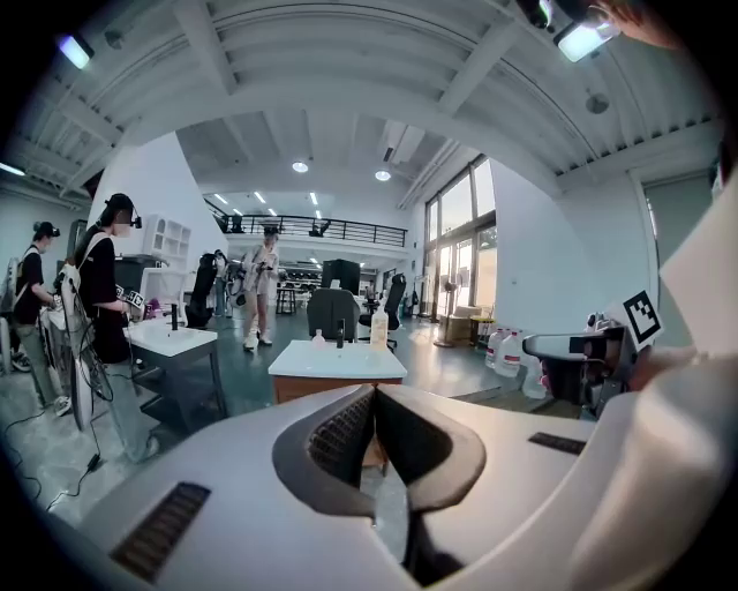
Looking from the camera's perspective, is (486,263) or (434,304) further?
(434,304)

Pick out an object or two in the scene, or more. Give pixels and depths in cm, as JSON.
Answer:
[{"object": "cabinet", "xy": [337, 373], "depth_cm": 72.1}]

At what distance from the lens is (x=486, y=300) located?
3.347 meters

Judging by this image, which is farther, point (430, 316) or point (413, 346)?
point (430, 316)

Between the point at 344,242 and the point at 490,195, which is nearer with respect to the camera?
the point at 490,195

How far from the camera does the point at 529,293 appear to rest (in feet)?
6.835

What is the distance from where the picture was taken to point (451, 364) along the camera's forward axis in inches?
82.62

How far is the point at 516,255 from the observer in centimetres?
235.6

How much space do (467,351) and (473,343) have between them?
1.174ft

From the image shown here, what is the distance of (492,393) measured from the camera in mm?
1402

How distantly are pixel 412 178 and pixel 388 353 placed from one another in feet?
21.115

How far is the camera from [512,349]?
1661 millimetres

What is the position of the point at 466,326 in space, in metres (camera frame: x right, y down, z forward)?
(1.828, 0.579, 3.106)

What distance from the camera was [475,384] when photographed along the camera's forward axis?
1.518m

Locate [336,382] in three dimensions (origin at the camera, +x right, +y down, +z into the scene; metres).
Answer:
(-0.162, 0.393, 0.736)

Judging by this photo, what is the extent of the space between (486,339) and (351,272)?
2.509 m

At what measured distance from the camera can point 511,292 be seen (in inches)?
95.48

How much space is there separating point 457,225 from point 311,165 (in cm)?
525.9
